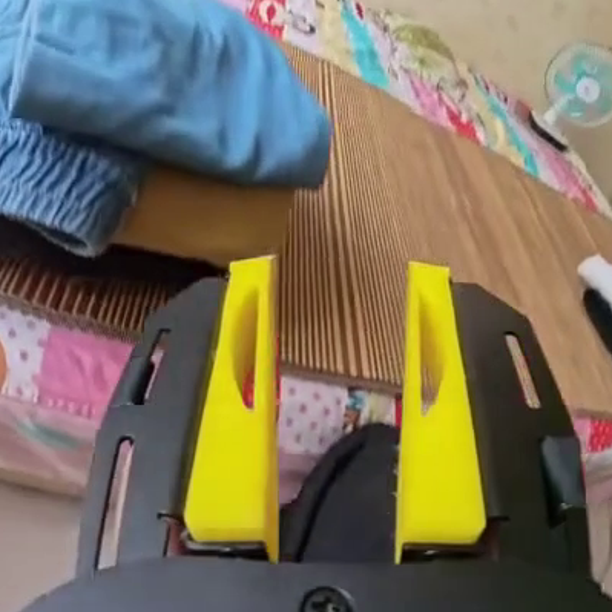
Out of the surface at x=490, y=184 and the surface at x=502, y=19, the one further from the camera is the surface at x=502, y=19.
Seen from the camera, the surface at x=171, y=194 lies at a depth of 14.9in.
Ranking the surface at x=600, y=137 and the surface at x=49, y=117 by depth, the farther comes out as the surface at x=600, y=137.
